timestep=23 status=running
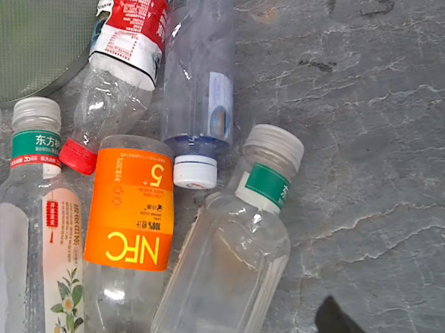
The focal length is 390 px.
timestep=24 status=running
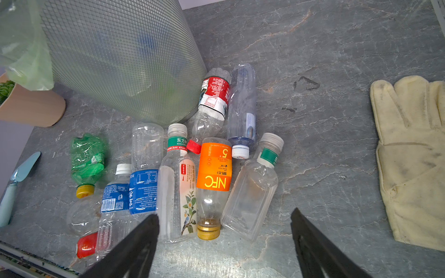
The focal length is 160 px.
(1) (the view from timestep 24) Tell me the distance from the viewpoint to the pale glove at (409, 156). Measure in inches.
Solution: 9.1 inches.
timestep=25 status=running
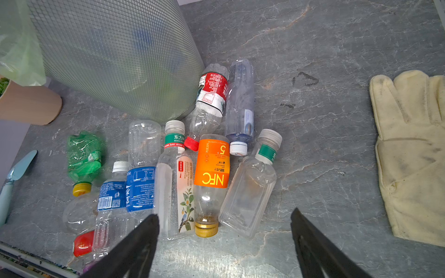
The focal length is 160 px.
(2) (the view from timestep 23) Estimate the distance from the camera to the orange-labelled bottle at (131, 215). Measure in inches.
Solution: 10.7 inches.
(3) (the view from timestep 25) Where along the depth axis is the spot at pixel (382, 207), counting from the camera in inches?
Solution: 9.2 inches.
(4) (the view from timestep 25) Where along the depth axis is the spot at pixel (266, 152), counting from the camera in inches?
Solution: 10.2 inches.
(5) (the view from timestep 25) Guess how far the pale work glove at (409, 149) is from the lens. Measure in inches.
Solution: 9.0 inches.
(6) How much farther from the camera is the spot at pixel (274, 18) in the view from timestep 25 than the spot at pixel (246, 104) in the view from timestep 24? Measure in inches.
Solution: 3.7 inches.
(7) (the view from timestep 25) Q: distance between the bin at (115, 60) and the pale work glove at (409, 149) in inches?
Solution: 16.9 inches.
